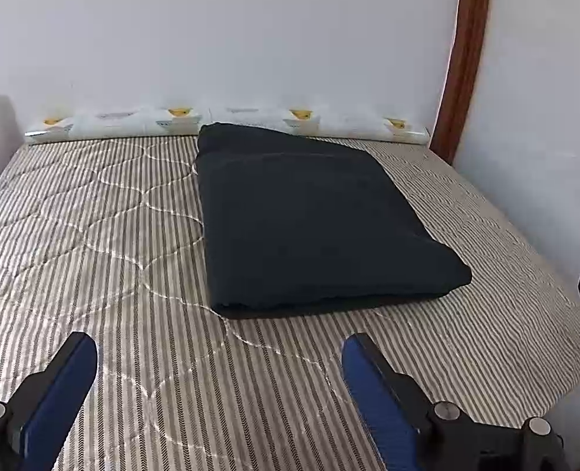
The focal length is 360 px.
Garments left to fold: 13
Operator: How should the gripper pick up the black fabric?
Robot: Pinch it gently by an edge or corner and lift slowly so it doesn't bunch up or snag the surface below.
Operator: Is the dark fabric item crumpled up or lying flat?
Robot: Lying mostly flat
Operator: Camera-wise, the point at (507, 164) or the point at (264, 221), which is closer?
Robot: The point at (264, 221).
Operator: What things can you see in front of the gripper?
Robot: Black cloth, striped quilted surface, patterned white strip, brown post, pale walls
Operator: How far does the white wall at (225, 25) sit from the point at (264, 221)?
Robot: 18.9 inches.
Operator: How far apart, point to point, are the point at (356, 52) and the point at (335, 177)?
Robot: 18.5 inches.
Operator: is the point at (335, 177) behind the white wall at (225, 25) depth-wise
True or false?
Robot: False.
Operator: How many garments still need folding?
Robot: There are 13 garments left to fold.
